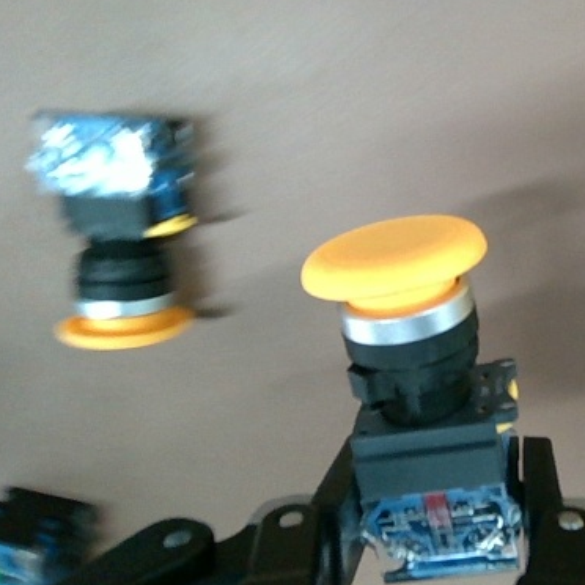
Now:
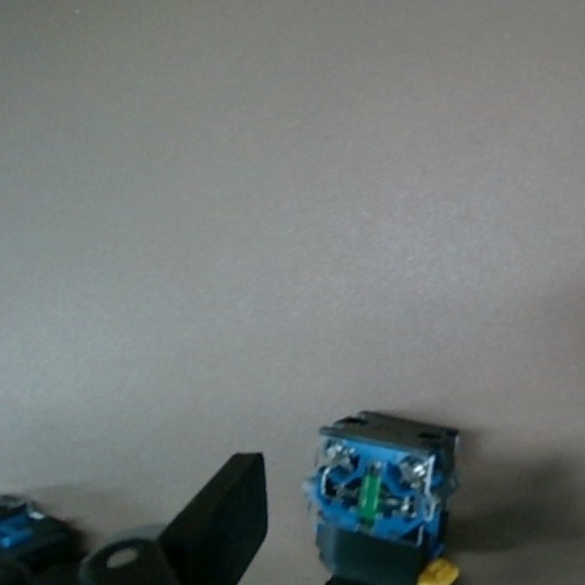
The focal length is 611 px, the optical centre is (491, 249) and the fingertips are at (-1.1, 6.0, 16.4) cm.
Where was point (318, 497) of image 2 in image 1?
[43, 175]
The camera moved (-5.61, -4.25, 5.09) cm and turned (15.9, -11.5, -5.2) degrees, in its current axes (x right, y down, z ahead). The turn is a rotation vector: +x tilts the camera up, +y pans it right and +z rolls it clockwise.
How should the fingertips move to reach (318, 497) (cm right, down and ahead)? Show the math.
Same point in image 1: (43, 175)
Lens distortion: small
Without the rotation = (43, 175) rotated by (-15.9, 11.5, 5.2) degrees = (210, 314)
Disparity in y = 314 - 497 = -183 px
Pixels from centre = 314 - 249 = 65 px
Depth = (focal length * move down - pixels from centre * move ahead) / disparity = (611 * (-4.25) - 65 * 5.09) / (-183) = (-2596.75 - 330.85) / (-183) = -2927.6 / (-183) = 16.0 cm
Right of the camera = (x - centre x) * depth / focal length = (318 - 491) * 16.0 / 611 = -4.5 cm
Down from the camera = (y - centre y) * depth / focal length = (497 - 249) * 16.0 / 611 = 6.5 cm
From the fingertips = (right, down, depth) - fingertips = (-4.5, 6.5, 16.0) - (-1.1, 6.0, 16.4) = (-3.4, 0.5, -0.4) cm
If I closed now, would that point be between the fingertips? maybe
